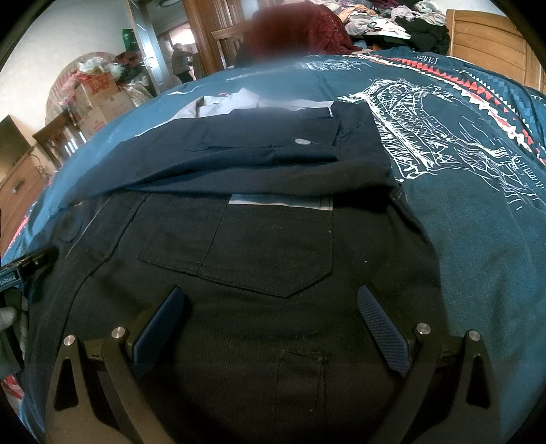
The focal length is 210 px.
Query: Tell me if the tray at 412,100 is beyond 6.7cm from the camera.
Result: not in the image
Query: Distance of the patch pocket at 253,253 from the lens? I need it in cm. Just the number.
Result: 12
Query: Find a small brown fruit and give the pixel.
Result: not visible
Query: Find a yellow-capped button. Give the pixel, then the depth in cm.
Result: yellow-capped button not found
